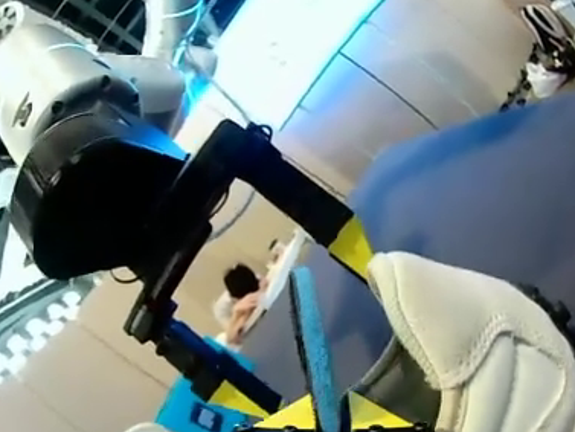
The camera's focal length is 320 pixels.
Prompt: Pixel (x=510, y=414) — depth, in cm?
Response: 6.3 centimeters

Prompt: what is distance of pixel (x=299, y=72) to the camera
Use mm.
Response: 1757 millimeters

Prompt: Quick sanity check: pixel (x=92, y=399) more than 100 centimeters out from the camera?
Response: yes

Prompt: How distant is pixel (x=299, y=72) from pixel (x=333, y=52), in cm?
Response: 22.4 centimeters

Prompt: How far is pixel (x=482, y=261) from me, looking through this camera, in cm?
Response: 22.5 centimeters

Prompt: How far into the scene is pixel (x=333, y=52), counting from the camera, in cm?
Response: 167.2 centimeters

